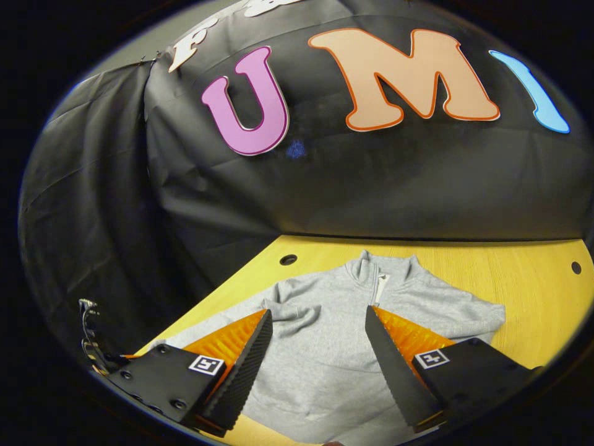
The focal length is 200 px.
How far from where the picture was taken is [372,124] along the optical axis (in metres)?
0.336

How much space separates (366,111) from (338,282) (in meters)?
0.413

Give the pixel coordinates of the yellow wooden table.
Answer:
(537, 279)

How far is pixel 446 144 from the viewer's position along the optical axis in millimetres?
278

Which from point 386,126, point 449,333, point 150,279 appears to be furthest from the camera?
point 150,279

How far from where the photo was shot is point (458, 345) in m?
0.055

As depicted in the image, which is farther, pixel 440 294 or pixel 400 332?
pixel 440 294

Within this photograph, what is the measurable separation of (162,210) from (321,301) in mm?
703

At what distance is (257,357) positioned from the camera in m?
0.093

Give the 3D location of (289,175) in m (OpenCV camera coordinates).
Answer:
(-0.020, -0.139, 0.501)

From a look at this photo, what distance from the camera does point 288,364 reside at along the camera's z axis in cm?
24.8

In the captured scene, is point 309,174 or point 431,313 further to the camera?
point 309,174

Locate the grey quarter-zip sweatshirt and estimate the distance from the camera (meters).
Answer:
[346, 335], 0.259 meters

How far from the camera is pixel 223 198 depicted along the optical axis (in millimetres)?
606

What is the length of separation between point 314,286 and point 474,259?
389 millimetres

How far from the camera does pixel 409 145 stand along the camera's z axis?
0.325 meters

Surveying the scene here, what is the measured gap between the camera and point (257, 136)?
0.457 metres

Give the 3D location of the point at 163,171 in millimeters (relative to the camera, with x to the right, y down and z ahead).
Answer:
(-485, -212, 575)

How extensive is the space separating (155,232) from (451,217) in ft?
3.396
